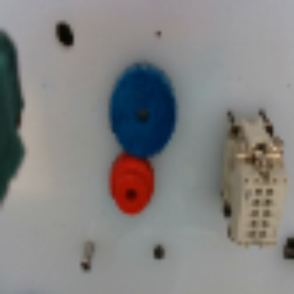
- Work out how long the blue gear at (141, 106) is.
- 3.7 inches
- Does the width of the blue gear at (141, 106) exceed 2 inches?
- yes
